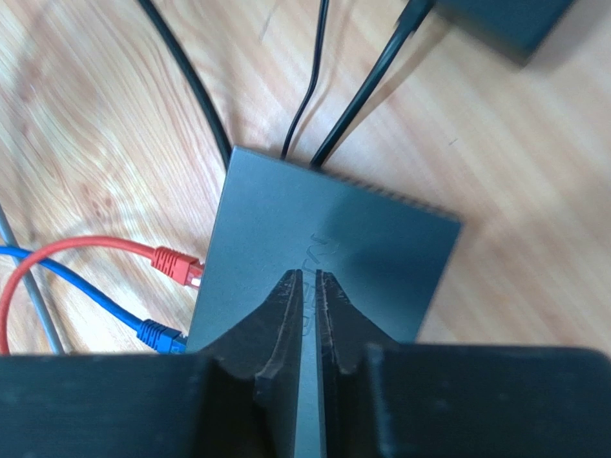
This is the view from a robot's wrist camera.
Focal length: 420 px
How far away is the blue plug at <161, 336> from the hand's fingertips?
4.6in

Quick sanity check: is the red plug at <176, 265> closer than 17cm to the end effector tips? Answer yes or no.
Yes

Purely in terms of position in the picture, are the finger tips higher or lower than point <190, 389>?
Higher

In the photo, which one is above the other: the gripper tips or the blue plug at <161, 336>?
The gripper tips

